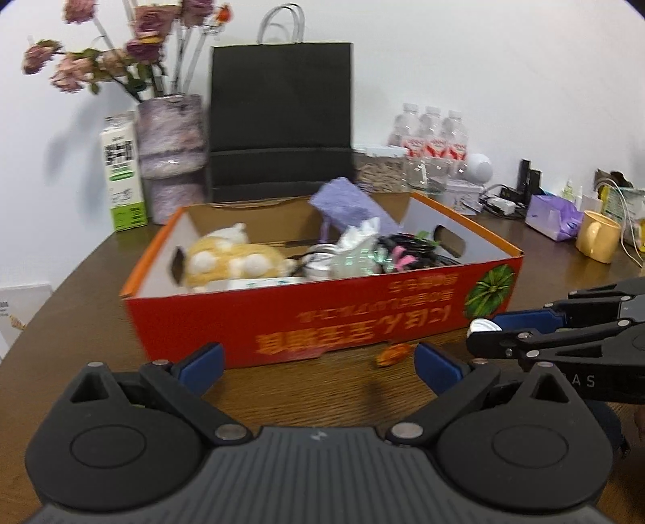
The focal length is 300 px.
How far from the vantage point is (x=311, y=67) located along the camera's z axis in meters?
0.44

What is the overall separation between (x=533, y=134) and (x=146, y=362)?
1029 millimetres

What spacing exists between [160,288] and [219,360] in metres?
0.12

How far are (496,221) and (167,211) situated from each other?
2.181ft

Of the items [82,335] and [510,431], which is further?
[82,335]

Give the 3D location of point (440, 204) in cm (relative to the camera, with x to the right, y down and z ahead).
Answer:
(15.6, -8.5, 36.3)

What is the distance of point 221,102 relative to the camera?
441 mm

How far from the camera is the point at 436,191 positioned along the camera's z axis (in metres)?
0.55

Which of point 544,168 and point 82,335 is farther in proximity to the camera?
point 544,168

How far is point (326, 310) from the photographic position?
20.1 centimetres

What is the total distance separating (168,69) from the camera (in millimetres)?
461

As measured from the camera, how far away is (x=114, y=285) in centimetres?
32.2

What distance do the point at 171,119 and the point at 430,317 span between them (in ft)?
1.61

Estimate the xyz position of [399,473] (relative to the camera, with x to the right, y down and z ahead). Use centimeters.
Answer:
(1.5, 3.8, 4.5)

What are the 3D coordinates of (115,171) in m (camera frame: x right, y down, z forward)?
(-0.389, -0.186, 0.455)

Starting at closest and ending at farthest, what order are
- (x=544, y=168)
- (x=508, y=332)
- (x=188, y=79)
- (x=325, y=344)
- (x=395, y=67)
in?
(x=508, y=332)
(x=325, y=344)
(x=188, y=79)
(x=395, y=67)
(x=544, y=168)

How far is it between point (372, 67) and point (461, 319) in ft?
1.87

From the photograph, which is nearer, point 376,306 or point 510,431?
point 510,431

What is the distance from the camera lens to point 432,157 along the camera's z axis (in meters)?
0.60

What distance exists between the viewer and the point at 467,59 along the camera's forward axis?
551 mm

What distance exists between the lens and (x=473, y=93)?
0.60m

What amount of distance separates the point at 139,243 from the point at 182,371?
43.4cm

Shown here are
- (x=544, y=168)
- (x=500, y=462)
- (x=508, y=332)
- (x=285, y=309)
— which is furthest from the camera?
(x=544, y=168)
